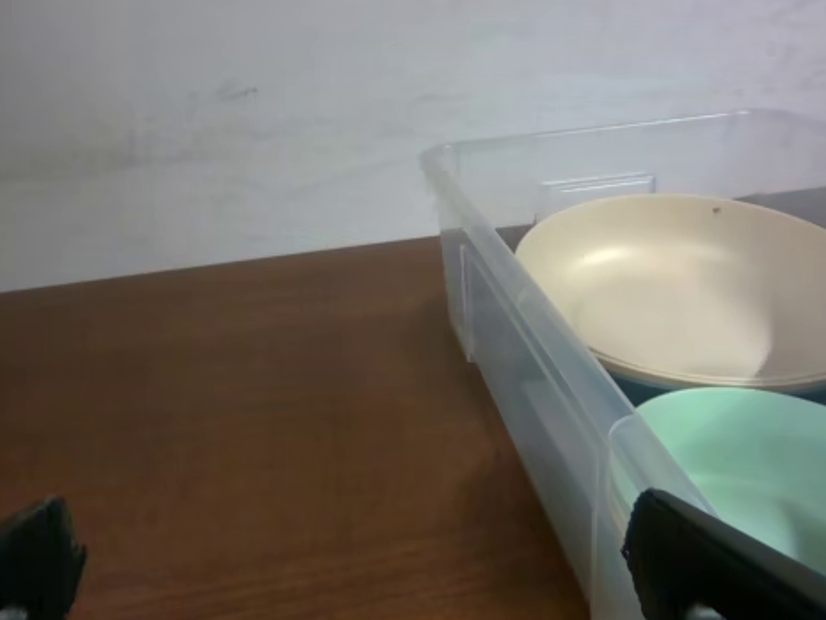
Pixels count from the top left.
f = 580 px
fingertip-to-white bowl at (709, 292) distance (centimetres):
40
forward end effector travel left to the teal bowl at (809, 478) (centimetres):
13
the teal bowl at (809, 478) left/right from fingers (centimetres; positive means left):
-21
